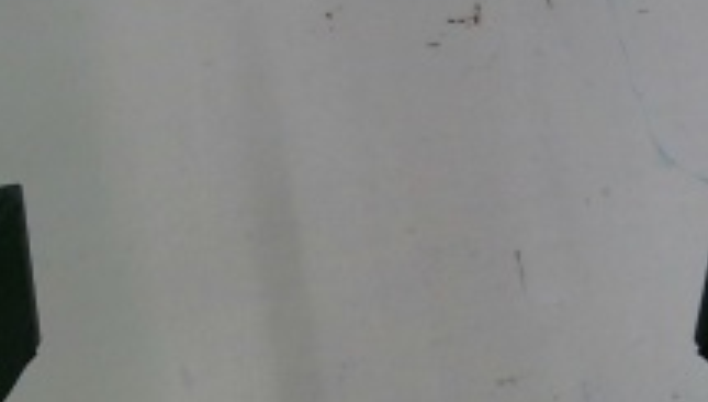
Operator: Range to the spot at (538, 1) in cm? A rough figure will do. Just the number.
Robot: 29
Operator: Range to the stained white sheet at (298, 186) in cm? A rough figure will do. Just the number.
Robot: 26
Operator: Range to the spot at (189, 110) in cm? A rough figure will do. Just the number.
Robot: 26
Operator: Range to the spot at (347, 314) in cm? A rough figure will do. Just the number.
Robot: 26
